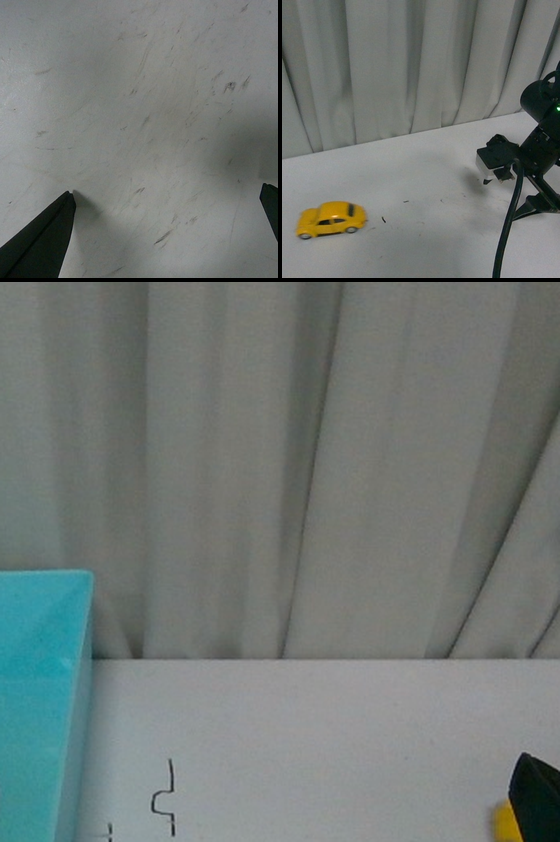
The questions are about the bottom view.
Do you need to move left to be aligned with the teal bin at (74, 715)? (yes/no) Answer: yes
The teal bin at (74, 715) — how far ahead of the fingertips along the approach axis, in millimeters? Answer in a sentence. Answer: Looking down the gripper's axis, the fingertips are behind the teal bin at (74, 715) by 229 millimeters.
